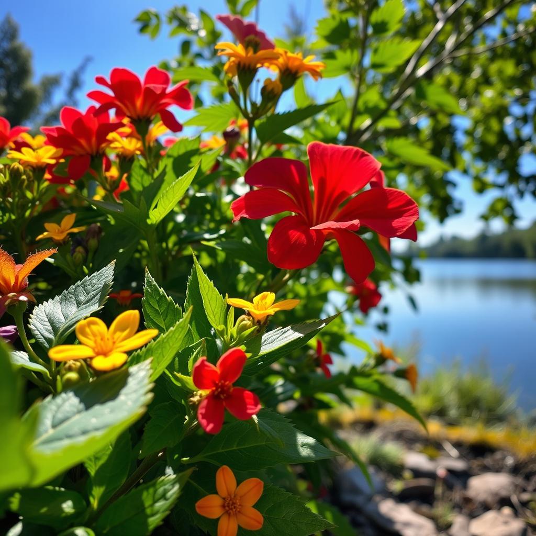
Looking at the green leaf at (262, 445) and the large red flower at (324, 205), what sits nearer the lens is the green leaf.
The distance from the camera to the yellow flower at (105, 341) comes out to 27 centimeters.
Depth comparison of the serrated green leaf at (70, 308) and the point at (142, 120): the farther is the point at (142, 120).
